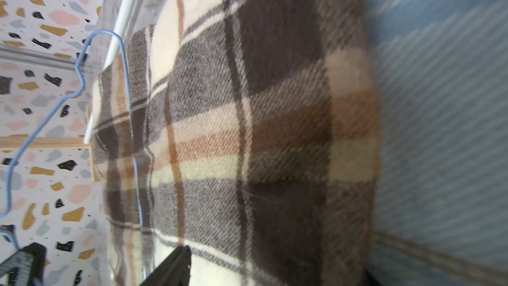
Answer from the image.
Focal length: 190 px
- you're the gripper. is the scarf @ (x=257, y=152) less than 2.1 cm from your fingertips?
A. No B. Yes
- A.
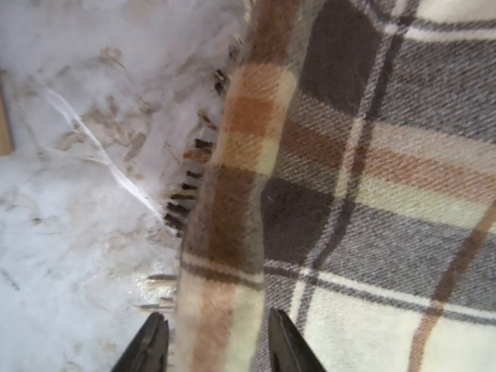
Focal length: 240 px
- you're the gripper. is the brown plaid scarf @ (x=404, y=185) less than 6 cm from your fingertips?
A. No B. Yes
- A.
